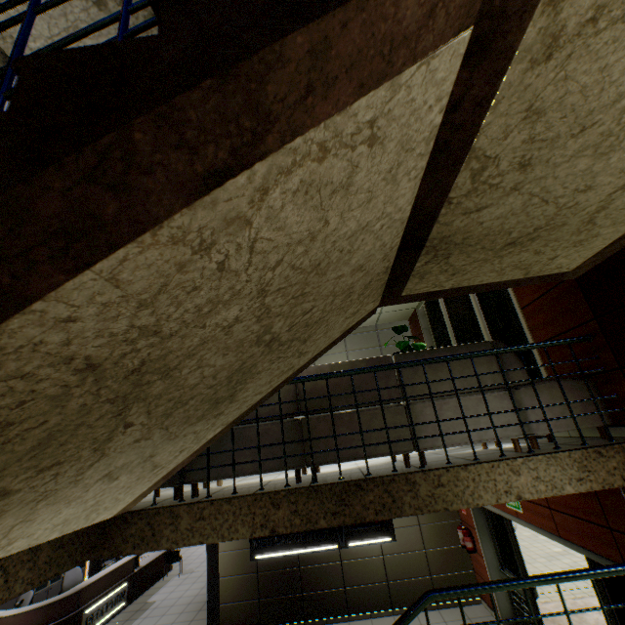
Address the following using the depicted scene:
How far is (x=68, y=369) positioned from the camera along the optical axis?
3.14 ft

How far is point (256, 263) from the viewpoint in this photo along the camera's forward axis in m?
1.18

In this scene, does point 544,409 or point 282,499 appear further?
point 544,409

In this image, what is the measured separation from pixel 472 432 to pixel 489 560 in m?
5.63

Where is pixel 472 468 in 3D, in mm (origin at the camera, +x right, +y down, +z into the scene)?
(1335, 1303, 2613)

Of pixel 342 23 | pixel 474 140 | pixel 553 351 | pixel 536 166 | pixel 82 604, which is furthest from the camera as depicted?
pixel 82 604

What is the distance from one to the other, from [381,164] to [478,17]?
504 millimetres

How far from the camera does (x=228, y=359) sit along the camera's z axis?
5.54 ft

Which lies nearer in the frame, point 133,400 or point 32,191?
point 32,191

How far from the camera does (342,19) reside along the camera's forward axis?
69 centimetres

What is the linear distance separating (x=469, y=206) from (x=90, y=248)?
6.41 feet

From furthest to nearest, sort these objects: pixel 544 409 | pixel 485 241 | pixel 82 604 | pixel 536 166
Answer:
pixel 82 604 → pixel 544 409 → pixel 485 241 → pixel 536 166

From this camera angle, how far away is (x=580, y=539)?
3.73 meters

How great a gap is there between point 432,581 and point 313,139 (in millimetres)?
9560

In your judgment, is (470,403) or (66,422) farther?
(470,403)

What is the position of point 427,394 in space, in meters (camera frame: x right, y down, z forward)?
(1.14, 0.81, 3.11)

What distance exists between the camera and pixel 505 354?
129 inches

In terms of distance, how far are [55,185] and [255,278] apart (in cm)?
73

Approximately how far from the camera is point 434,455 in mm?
3721

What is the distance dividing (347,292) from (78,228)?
1.66m

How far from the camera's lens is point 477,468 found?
2.61 meters

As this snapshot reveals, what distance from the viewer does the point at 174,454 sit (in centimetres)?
237

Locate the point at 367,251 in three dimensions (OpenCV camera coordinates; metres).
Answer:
(0.32, -0.36, 1.82)
